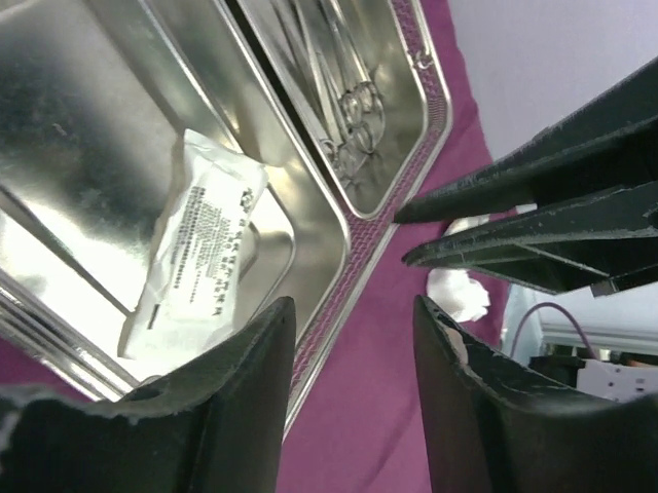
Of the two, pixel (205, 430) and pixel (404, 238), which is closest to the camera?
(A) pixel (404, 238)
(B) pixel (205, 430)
(B) pixel (205, 430)
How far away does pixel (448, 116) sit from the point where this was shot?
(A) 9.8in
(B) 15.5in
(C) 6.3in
(B) 15.5in
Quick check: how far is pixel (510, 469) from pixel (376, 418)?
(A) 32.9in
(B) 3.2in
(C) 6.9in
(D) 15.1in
(D) 15.1in
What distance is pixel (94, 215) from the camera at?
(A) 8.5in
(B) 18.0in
(A) 8.5in
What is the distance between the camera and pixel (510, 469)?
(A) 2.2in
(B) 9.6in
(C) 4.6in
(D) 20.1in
(A) 2.2in
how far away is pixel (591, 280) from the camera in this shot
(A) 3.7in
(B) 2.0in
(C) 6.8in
(C) 6.8in
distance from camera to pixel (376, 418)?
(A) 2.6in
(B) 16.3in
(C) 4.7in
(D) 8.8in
(B) 16.3in
